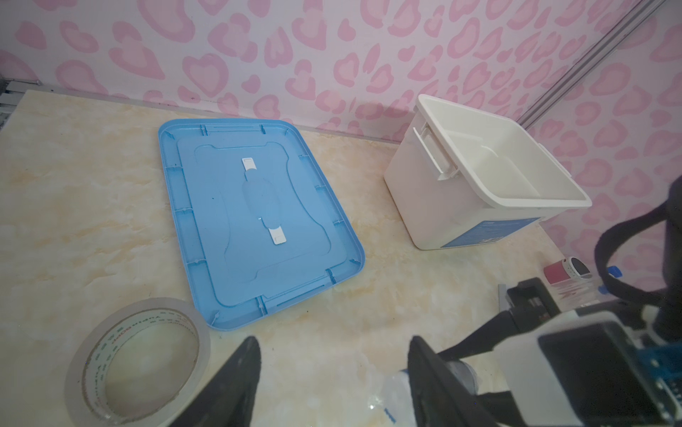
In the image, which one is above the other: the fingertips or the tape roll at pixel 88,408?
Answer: the fingertips
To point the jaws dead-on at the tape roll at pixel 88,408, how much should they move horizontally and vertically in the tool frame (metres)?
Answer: left by 0.180; down by 0.113
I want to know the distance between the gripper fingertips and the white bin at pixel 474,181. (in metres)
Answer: 0.312
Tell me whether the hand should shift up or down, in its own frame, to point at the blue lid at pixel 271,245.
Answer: down
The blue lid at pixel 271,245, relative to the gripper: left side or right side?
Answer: left
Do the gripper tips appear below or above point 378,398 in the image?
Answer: above
